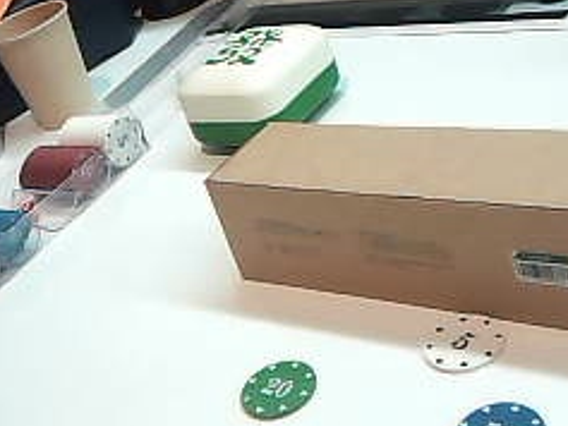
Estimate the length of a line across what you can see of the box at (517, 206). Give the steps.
Actual size ≈ 8.8 cm
Edges: (514, 319), (519, 132)
Size in pixels = sqrt((519 - 514)^2 + (319 - 132)^2) = 187 px
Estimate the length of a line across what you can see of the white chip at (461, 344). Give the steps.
Actual size ≈ 3.9 cm
Edges: (420, 344), (504, 344)
Size in pixels = 504 - 420 = 84 px
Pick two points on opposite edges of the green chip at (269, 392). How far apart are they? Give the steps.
Actual size ≈ 3.7 cm
Edges: (244, 403), (315, 375)
Size in pixels = sqrt((315 - 244)^2 + (403 - 375)^2) = 76 px
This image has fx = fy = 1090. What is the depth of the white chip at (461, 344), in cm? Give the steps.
Depth = focal length * actual size / size in pixels = 1090 * 3.9 / 84 = 50.6 cm
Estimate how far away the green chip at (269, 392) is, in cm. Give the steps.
Depth = focal length * actual size / size in pixels = 1090 * 3.7 / 76 = 53.1 cm
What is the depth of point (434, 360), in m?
0.506
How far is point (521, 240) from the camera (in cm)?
48.3
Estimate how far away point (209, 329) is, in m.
0.592
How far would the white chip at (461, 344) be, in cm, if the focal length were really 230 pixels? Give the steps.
Depth = focal length * actual size / size in pixels = 230 * 3.9 / 84 = 10.7 cm
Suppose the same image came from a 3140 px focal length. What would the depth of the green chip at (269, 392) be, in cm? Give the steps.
Depth = focal length * actual size / size in pixels = 3140 * 3.7 / 76 = 152.9 cm
